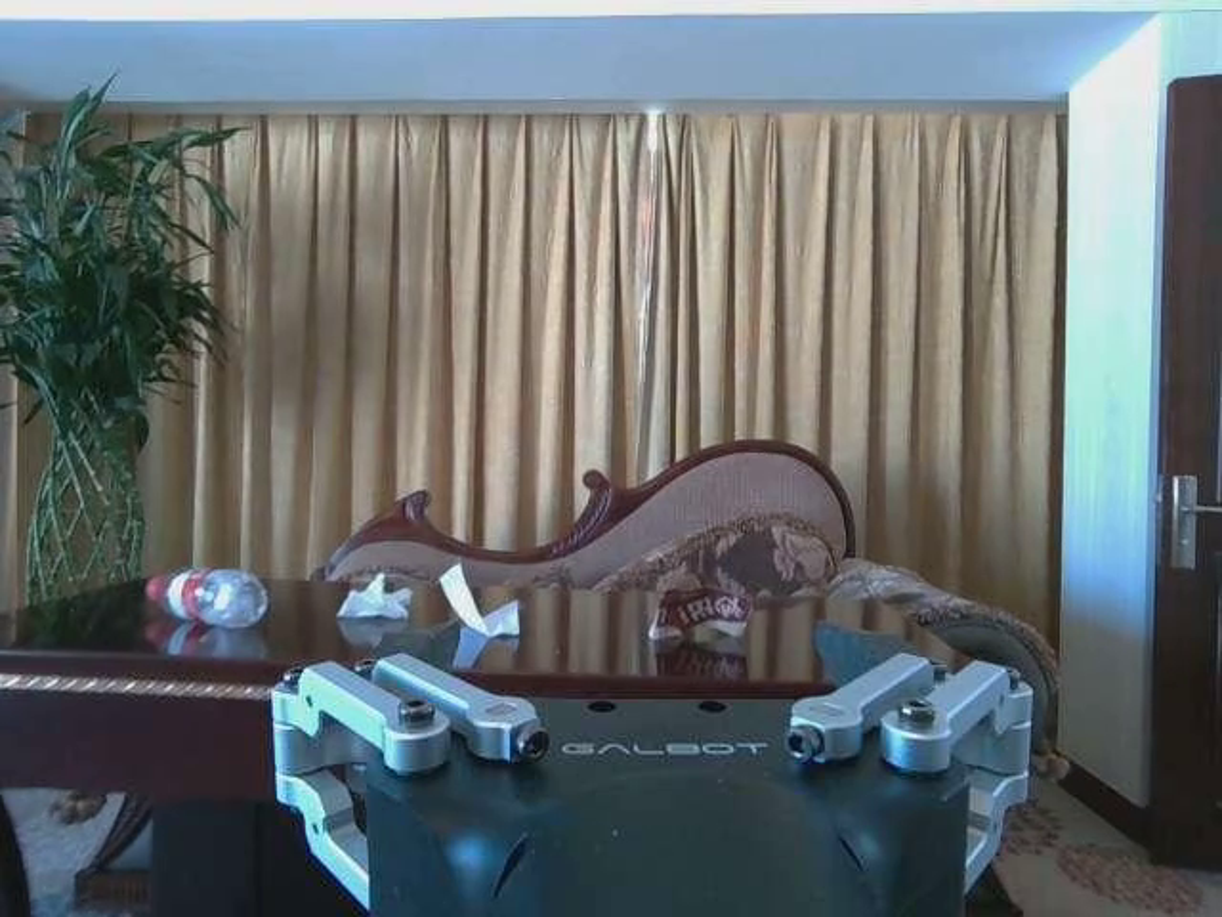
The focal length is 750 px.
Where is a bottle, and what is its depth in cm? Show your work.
Pixel: (214, 597)
Endpoints: (204, 622), (207, 568)
Span in pixels = sqrt((207 - 204)^2 + (622 - 568)^2) = 54 px
Physical span: about 6.6 cm
Depth = focal length * physical span / span in pixels = 750 * 6.6 / 54 = 91.7 cm
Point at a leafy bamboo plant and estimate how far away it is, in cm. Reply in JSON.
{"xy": [104, 306], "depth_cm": 222.8}
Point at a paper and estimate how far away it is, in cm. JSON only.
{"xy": [367, 602], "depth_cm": 94.4}
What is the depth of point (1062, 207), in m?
2.813
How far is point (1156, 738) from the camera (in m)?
1.927
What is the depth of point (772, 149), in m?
2.904
